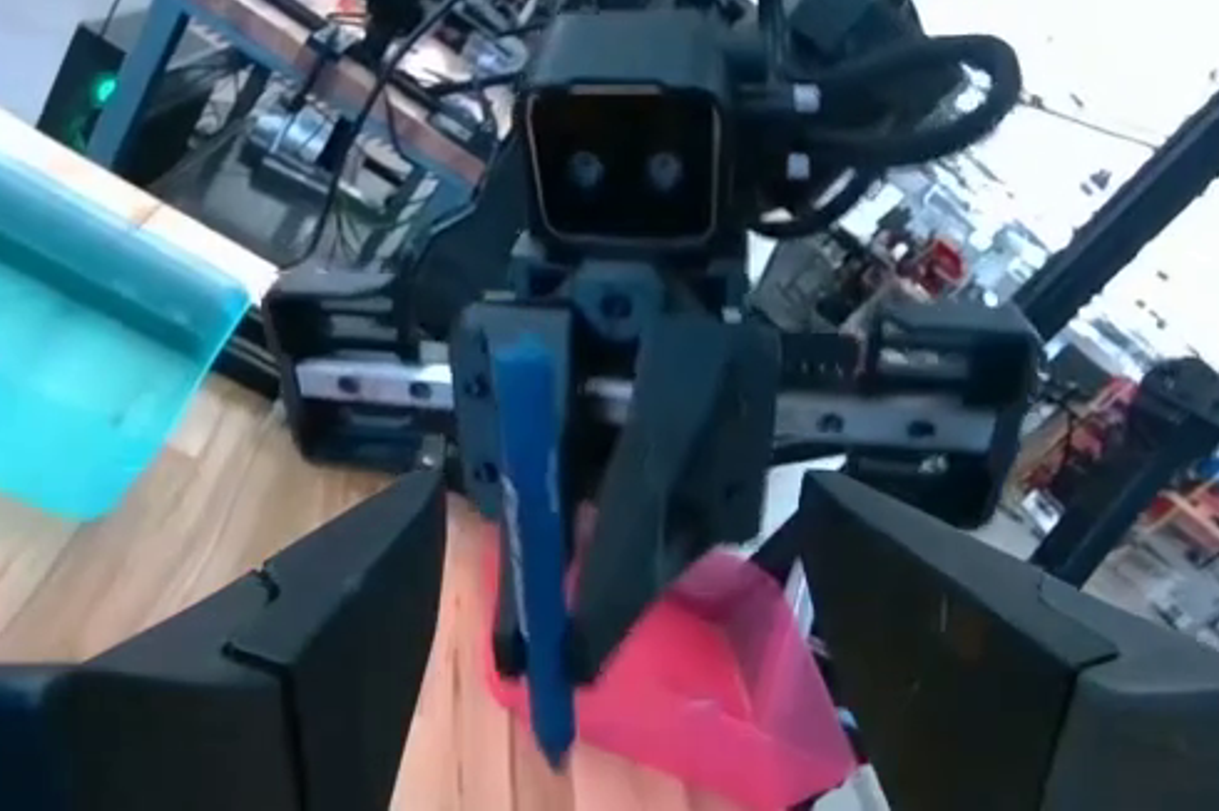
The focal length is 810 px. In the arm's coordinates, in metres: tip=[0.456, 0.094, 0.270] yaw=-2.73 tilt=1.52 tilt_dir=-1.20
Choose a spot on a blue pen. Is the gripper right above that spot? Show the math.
Blue pen: pixel (523, 364)
Where the gripper would land: below the picture
Gap right in the picture: about -0.022 m
Gap up in the picture: about 0.014 m
Picture right, in the arm's axes = (cos(yaw), sin(yaw)) = (cos(-2.73), sin(-2.73)) = (-0.916, -0.400)
Picture up, in the arm's axes = (-sin(yaw), cos(yaw)) = (0.400, -0.916)
Move = gap right * picture right + gap up * picture up = -0.022 * (-0.916, -0.400) + 0.014 * (0.400, -0.916) = (0.026, -0.004) m
Target = tip + move = (0.456, 0.094) + (0.026, -0.004) = (0.482, 0.090) m
Distance to move = sqrt(0.026^2 + (-0.004)^2) = 0.026 m
Lined up (within 0.02 m)? 0.026 >= 0.02, so no
